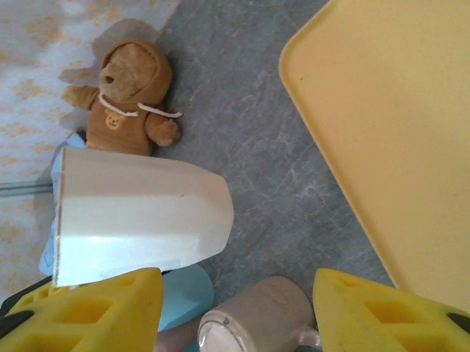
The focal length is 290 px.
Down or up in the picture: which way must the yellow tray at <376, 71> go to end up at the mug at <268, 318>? Down
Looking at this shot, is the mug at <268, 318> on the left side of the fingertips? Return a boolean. False
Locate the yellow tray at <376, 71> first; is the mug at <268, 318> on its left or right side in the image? Left
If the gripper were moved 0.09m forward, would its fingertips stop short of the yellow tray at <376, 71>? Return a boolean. True
